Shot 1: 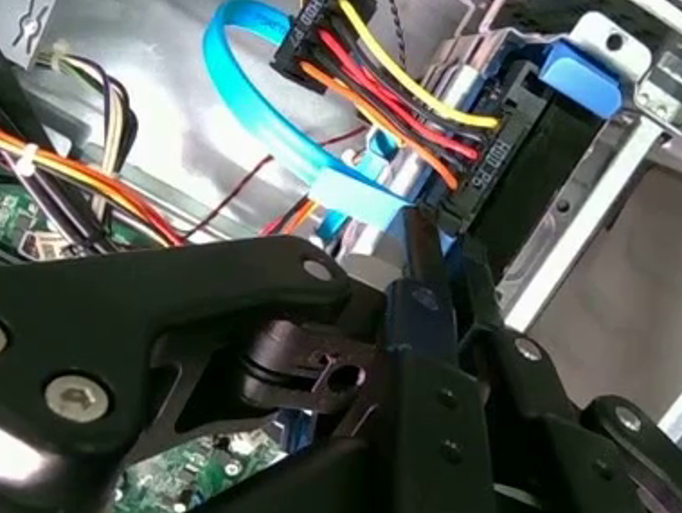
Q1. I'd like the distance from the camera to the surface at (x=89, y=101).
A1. 30.9 cm.

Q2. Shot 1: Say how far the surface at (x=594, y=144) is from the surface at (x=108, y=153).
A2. 16.3 cm.

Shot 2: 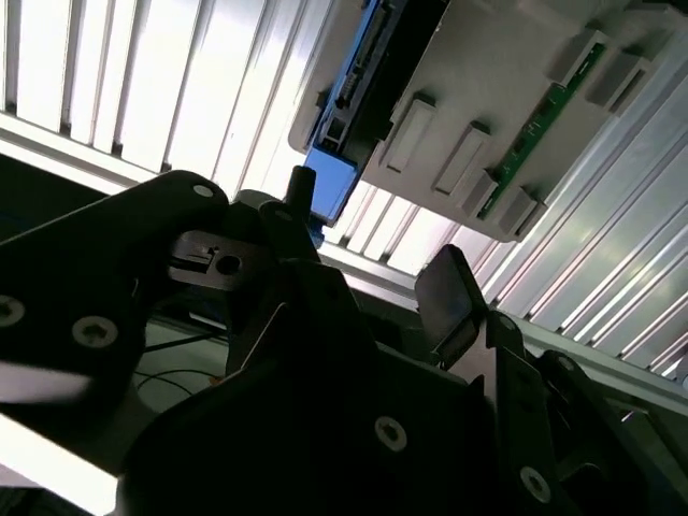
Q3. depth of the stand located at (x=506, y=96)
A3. 30.0 cm.

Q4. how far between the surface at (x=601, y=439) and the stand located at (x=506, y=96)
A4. 26.0 cm.

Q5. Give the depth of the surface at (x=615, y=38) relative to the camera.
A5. 27.9 cm.

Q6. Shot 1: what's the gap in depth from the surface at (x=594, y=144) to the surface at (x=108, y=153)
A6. 9.3 cm.

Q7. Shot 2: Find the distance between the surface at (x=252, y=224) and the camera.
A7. 11.0 cm.

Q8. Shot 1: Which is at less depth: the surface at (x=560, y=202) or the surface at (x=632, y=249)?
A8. The surface at (x=560, y=202).

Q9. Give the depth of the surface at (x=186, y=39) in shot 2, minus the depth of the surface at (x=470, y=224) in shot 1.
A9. 13.6 cm.

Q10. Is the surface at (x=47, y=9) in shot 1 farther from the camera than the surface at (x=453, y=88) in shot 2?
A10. No.

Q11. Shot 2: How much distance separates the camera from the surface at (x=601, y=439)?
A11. 9.8 cm.

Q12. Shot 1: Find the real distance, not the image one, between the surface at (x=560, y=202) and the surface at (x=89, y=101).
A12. 22.2 cm.

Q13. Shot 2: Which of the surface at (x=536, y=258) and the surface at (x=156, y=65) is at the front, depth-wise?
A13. The surface at (x=156, y=65).

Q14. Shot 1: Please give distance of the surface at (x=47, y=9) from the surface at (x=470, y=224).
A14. 16.6 cm.

